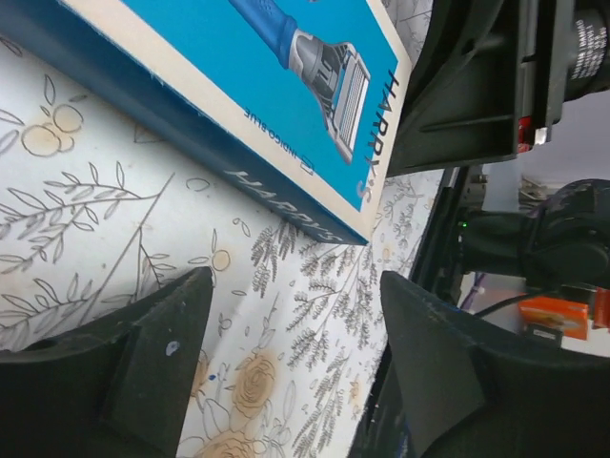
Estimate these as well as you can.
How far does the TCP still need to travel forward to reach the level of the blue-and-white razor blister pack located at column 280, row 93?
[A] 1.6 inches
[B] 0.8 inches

A

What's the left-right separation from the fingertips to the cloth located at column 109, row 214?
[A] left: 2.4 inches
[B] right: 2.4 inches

A

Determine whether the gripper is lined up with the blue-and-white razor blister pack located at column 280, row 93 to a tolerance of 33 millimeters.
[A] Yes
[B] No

B

